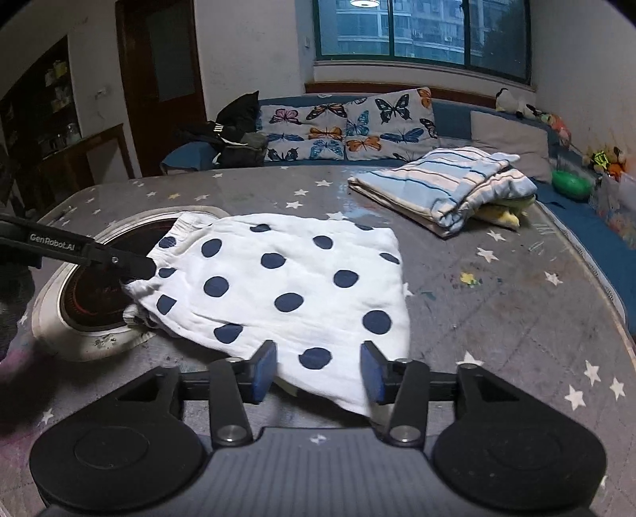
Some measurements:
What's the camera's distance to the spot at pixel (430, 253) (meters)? Around 0.31 metres
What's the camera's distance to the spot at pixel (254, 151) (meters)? Around 1.56 metres
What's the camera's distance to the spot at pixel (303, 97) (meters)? Around 1.74 metres
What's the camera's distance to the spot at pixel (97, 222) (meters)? Around 0.45 metres
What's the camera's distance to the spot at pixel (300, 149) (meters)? Around 1.68 metres
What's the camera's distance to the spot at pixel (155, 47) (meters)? Around 1.88 metres
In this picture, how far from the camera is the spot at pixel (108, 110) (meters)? Around 2.09 metres
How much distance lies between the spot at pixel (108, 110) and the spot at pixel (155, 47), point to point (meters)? Around 0.80 metres
